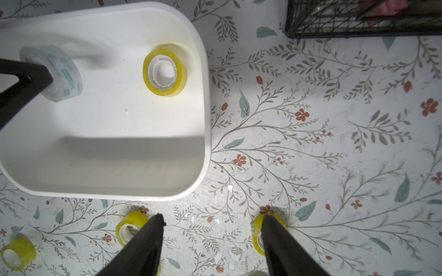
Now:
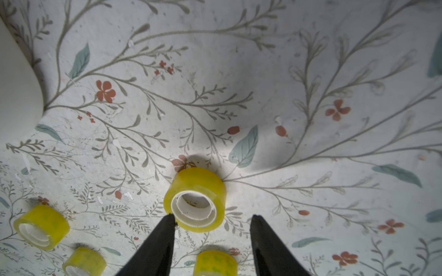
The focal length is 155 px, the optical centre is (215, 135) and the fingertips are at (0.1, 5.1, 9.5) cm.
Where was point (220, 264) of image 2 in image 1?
out of view
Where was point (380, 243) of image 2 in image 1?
out of view
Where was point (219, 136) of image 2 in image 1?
[294, 200]
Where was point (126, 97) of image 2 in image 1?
[250, 166]
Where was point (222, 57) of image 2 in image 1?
[309, 166]
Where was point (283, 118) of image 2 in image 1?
[330, 201]
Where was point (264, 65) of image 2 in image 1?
[328, 175]
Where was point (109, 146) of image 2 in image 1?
[223, 188]
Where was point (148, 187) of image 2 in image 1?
[235, 219]
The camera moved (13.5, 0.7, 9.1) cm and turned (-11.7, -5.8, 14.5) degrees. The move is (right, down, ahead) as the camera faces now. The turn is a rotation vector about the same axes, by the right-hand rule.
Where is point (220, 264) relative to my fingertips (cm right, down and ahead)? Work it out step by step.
In image 1: out of view, so can't triangulate
Depth by eye ≈ 16.0 cm
Right of the camera ≈ 0.6 cm
Down from the camera ≈ 12.4 cm
Offset = (right, down, depth) - fingertips = (0.6, 12.4, 16.0) - (0.1, 5.1, 9.5) = (0.5, 7.3, 6.5) cm
Is that point where the fingertips would close? no
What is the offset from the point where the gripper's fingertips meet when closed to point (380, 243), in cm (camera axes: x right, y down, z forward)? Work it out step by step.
In image 1: out of view, so can't triangulate
Depth by eye ≈ 12.9 cm
Right of the camera ≈ 13.8 cm
Down from the camera ≈ 8.4 cm
Offset = (right, down, depth) - fingertips = (13.8, 8.4, 12.9) - (0.1, 5.1, 9.5) = (13.7, 3.3, 3.4) cm
Is that point where the fingertips would close? no
